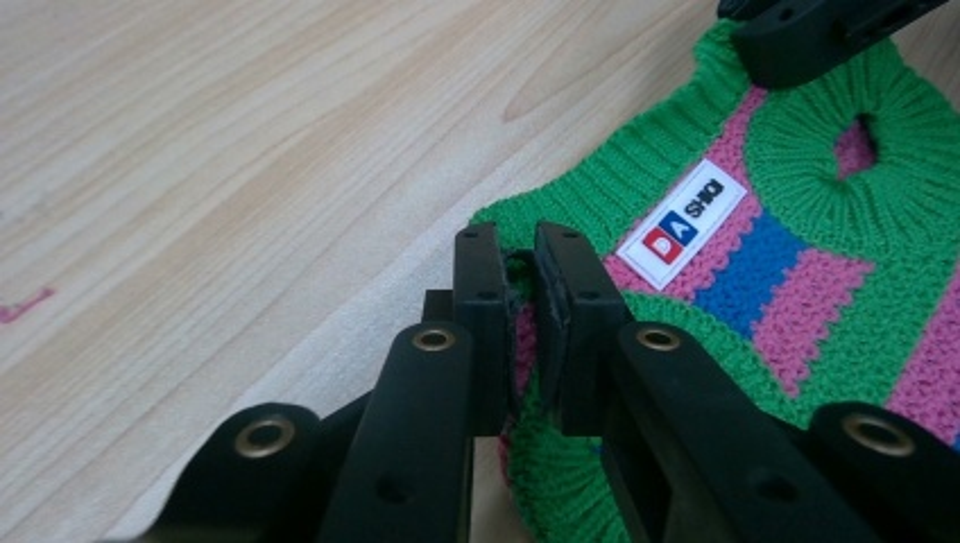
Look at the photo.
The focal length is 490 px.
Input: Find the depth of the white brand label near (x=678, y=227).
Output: 0.12 m
